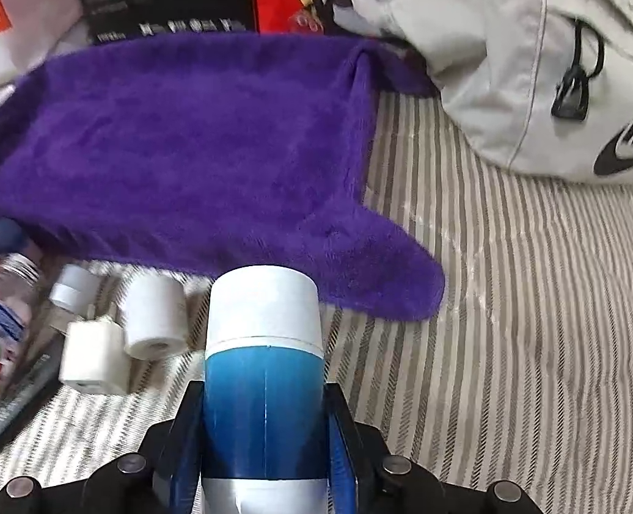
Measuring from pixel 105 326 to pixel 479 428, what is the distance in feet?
0.578

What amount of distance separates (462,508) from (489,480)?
96 millimetres

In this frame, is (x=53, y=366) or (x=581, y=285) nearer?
(x=53, y=366)

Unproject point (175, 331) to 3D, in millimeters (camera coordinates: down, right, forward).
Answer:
(31, -59, 148)

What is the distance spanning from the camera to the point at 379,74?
273mm

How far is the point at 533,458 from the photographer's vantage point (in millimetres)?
140

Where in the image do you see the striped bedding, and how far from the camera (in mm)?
(532, 340), 174 mm

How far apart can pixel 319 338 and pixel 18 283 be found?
0.165 metres

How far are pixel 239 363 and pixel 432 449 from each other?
102mm

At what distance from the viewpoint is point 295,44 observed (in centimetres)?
26.8

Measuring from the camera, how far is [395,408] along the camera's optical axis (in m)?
0.154

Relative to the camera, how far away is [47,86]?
0.929ft

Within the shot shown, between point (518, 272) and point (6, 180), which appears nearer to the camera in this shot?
point (518, 272)

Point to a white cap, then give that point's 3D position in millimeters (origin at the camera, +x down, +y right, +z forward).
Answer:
(265, 309), at (15, -14, 106)

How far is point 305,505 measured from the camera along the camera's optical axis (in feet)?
0.271

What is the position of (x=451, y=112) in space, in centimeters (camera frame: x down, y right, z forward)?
(-10.7, 10.1, 25.0)

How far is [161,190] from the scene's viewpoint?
0.214 meters

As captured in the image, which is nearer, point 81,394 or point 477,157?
point 81,394

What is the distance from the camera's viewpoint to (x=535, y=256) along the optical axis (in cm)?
20.4

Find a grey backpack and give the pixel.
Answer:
[563, 53]
